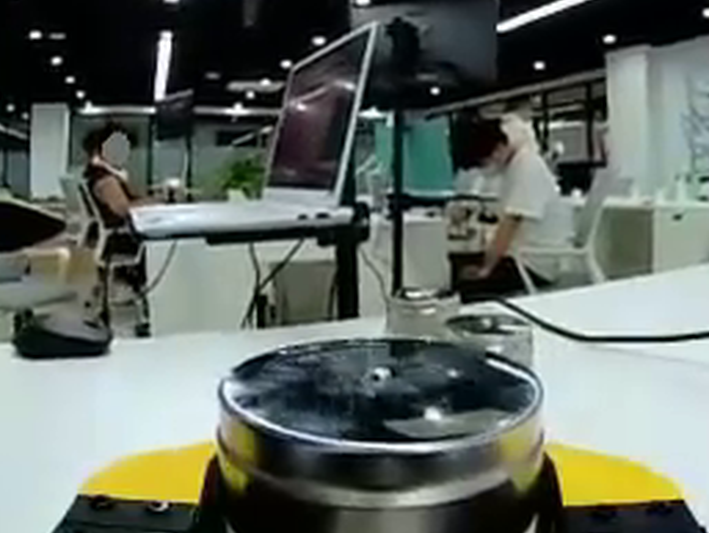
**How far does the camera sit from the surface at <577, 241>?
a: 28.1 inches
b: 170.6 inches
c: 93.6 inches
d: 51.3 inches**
c

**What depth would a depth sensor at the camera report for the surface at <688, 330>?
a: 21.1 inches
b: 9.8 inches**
a

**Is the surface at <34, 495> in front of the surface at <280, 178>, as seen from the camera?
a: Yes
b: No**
a

